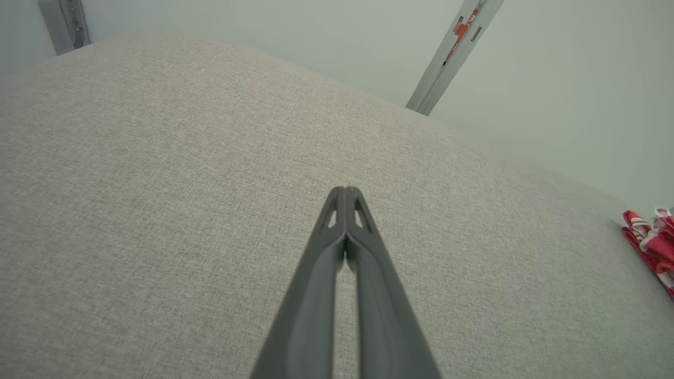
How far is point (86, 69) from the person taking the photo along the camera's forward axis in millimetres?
253

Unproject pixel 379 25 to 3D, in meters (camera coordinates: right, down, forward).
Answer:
(0.104, -0.380, 0.622)

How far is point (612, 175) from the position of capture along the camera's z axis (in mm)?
790

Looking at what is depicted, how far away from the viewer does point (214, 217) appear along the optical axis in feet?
0.59

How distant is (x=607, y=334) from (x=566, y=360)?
0.251 feet

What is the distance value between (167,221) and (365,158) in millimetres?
186

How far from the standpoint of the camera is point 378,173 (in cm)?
26.4

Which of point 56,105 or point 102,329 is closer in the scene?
point 102,329

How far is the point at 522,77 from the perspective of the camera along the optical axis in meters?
0.65

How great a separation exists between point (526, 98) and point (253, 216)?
0.80 meters

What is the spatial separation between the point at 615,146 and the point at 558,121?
0.693 ft

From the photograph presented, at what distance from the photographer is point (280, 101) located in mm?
305

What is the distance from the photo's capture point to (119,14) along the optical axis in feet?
2.24

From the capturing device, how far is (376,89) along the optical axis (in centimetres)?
72.4

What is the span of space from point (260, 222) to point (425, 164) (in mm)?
206

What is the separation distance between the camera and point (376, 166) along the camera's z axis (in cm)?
27.2

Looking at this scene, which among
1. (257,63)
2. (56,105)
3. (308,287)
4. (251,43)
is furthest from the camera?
(251,43)

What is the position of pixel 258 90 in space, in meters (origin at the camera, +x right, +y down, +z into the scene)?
(-0.093, -0.108, 0.307)

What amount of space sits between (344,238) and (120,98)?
0.895 ft

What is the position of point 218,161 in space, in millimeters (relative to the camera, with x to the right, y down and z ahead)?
(-98, -16, 212)

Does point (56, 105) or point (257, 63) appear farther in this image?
point (257, 63)

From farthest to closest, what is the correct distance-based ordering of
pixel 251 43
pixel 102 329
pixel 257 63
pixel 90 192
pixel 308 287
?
pixel 251 43 → pixel 257 63 → pixel 90 192 → pixel 102 329 → pixel 308 287

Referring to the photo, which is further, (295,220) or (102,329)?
(295,220)
